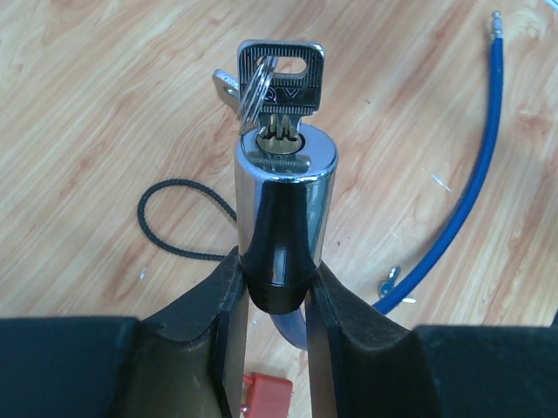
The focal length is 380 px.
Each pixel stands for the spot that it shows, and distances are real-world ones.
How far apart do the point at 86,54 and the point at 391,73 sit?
0.941ft

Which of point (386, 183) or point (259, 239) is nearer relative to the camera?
point (259, 239)

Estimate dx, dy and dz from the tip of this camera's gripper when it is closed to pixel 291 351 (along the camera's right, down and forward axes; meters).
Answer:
(0.011, 0.099, 0.163)

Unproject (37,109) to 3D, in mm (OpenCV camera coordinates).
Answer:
(-196, -81, 303)

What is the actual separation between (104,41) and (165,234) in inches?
7.00

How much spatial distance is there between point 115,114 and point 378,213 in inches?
9.80

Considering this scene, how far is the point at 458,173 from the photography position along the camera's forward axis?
38.1cm

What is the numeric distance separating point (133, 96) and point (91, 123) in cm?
4.2

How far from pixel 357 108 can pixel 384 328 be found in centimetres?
32.3

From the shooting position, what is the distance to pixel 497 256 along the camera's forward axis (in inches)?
14.71

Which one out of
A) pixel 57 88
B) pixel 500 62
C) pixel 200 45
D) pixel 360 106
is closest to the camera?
pixel 57 88

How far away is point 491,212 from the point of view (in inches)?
15.03

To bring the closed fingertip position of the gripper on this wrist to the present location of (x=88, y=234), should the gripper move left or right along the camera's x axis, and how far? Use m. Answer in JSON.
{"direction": "left", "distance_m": 0.150}

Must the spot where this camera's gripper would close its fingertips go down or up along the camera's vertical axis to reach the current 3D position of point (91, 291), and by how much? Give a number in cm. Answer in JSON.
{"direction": "down", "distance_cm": 4.3}

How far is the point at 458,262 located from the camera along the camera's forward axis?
0.363m

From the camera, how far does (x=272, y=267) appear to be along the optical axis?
4.08 inches

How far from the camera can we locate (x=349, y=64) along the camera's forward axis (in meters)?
0.377

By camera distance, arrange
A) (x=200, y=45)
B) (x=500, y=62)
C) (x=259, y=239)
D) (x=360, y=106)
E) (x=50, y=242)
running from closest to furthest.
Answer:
(x=259, y=239) < (x=50, y=242) < (x=200, y=45) < (x=360, y=106) < (x=500, y=62)

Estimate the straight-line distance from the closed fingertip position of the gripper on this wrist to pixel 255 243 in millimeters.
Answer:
51

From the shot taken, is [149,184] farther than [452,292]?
No

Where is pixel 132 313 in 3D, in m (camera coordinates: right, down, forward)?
(-0.114, 0.081, 0.291)

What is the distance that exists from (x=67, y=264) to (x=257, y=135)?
26.0 cm

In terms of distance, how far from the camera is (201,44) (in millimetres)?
346

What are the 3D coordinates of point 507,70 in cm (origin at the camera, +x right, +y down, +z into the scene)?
(25.9, -15.7, 42.2)

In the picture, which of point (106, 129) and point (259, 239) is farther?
point (106, 129)

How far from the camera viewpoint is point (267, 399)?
0.931 feet

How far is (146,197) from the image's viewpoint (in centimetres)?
30.6
